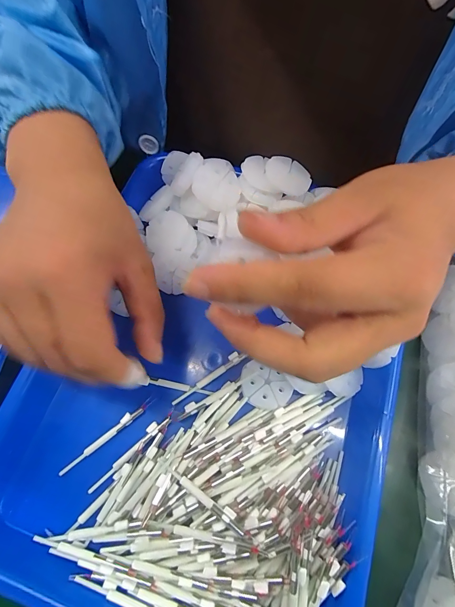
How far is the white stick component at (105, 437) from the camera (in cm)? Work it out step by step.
Opposite edges: (60, 476), (151, 398)
Physical span ≈ 8.5 cm
Span in pixels = sqrt((151 - 60)^2 + (476 - 398)^2) = 120 px
Focal length ≈ 320 px
Depth = focal length * physical span / span in pixels = 320 * 8.5 / 120 = 22.7 cm
